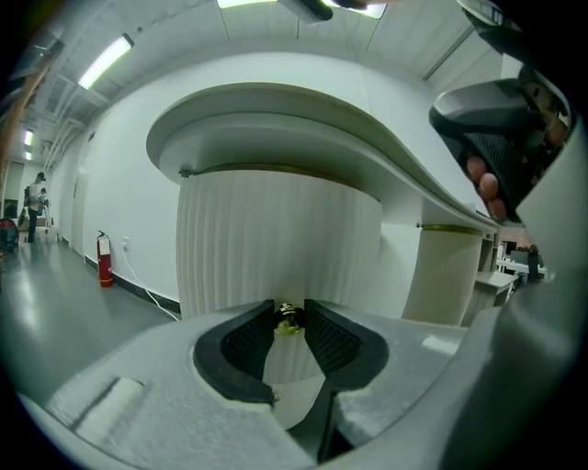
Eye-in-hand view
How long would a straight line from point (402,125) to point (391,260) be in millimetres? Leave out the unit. 973
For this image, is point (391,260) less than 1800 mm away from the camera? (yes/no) yes
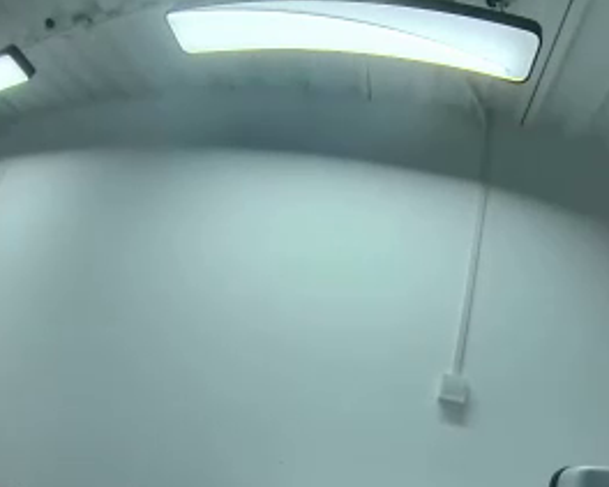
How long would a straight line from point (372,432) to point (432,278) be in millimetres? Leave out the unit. 592
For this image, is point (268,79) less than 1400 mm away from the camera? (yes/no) no
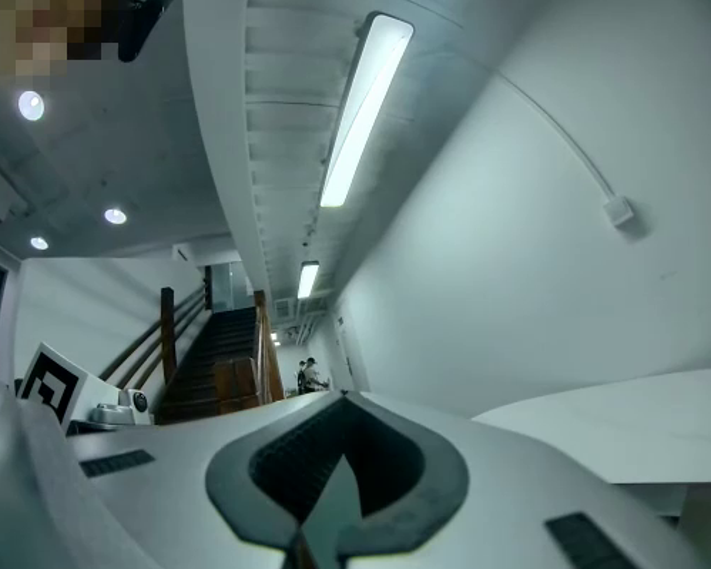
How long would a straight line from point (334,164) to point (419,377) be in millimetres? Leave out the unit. 1789
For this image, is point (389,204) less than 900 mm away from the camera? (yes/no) no
